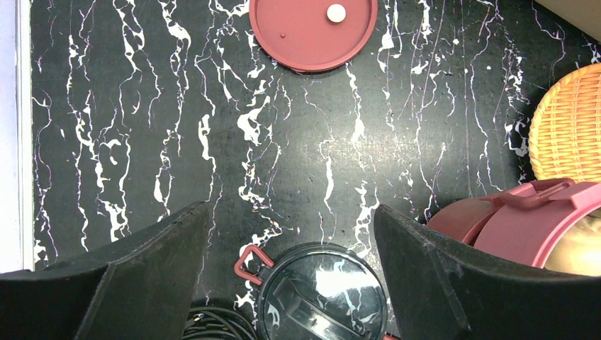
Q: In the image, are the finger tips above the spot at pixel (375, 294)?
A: Yes.
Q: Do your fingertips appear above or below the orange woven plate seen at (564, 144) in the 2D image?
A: In the 2D image, the fingertips are below the orange woven plate seen at (564, 144).
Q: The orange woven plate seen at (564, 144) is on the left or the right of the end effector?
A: Right!
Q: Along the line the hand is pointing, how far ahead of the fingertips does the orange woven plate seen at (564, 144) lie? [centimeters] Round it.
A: 16 centimeters more.
